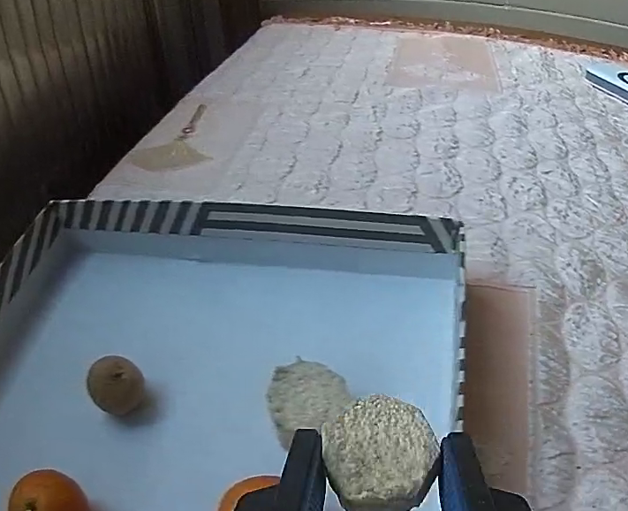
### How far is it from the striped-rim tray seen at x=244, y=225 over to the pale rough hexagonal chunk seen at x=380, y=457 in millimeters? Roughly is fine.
177 mm

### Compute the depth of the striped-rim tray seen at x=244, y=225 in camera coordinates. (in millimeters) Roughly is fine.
269 mm

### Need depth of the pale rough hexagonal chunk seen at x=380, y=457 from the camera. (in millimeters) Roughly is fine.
109 mm

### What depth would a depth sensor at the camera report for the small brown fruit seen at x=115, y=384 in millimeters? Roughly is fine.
204 mm

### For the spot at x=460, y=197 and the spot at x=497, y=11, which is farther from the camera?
the spot at x=497, y=11

